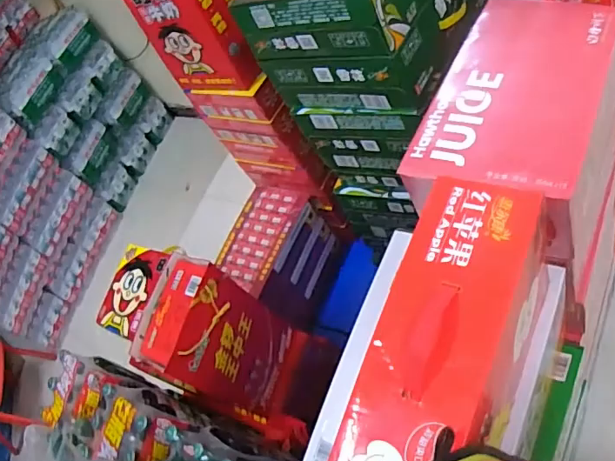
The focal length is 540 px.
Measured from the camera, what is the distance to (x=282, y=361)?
4.429 ft

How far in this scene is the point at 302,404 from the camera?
135.6cm

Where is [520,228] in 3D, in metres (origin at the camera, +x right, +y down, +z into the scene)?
(0.200, -0.003, 0.479)

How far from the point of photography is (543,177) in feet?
1.802

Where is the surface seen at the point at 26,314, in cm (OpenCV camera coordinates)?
(-166.9, 39.6, 274.5)

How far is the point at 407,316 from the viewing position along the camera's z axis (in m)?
0.485

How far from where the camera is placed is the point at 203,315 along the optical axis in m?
1.092

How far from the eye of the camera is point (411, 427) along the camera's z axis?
43.0 cm

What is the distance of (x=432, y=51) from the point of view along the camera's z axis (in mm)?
861

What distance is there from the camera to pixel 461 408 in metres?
0.420

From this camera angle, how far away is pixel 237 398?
1.247 metres
